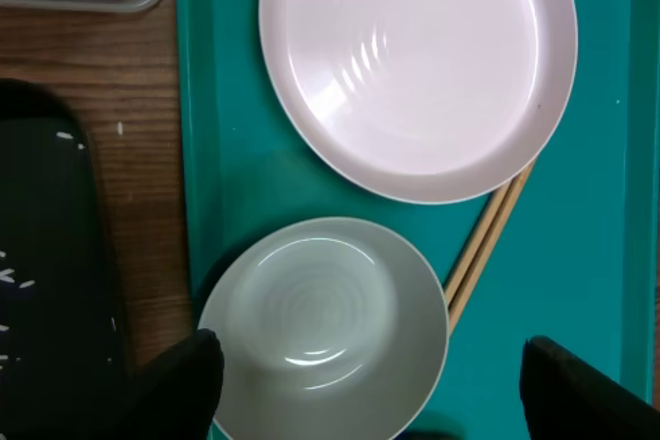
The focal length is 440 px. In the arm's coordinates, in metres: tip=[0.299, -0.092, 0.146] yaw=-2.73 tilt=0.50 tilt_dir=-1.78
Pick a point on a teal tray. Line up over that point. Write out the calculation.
Teal tray: at (567, 283)
Where the gripper would land: (288, 248)
Gap right in the image ≈ 0.191 m
Gap up in the image ≈ -0.033 m
Image right, in the arm's axes = (cos(yaw), sin(yaw)) = (cos(-2.73), sin(-2.73)) = (-0.916, -0.400)
Image up, in the arm's axes = (-sin(yaw), cos(yaw)) = (0.400, -0.916)
Move = gap right × image right + gap up × image up = 0.191 × (-0.916, -0.400) + (-0.033) × (0.400, -0.916) = (-0.188, -0.046) m
Goal = tip + move = (0.299, -0.092) + (-0.188, -0.046) = (0.111, -0.138) m
Distance to move = √((-0.188)² + (-0.046)²) = 0.194 m
Lined up before moving (within 0.02 m)? 0.194 ≥ 0.02, so no
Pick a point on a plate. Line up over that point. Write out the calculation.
Plate: at (421, 43)
Where the gripper would land: (288, 248)
Gap right in the image ≈ 0.075 m
Gap up in the image ≈ 0.115 m
Image right, in the arm's axes = (cos(yaw), sin(yaw)) = (cos(-2.73), sin(-2.73)) = (-0.916, -0.400)
Image up, in the arm's axes = (-sin(yaw), cos(yaw)) = (0.400, -0.916)
Move = gap right × image right + gap up × image up = 0.075 × (-0.916, -0.400) + 0.115 × (0.400, -0.916) = (-0.023, -0.135) m
Goal = tip + move = (0.299, -0.092) + (-0.023, -0.135) = (0.276, -0.227) m
Distance to move = √((-0.023)² + (-0.135)²) = 0.137 m
Lined up before moving (within 0.02 m)? 0.137 ≥ 0.02, so no
